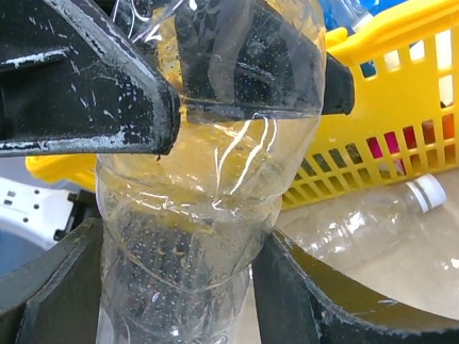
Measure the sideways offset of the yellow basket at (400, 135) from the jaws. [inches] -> 7 inches to the right
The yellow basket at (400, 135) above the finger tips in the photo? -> yep
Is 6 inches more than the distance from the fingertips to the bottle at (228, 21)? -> yep
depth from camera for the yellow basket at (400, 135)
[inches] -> 14 inches
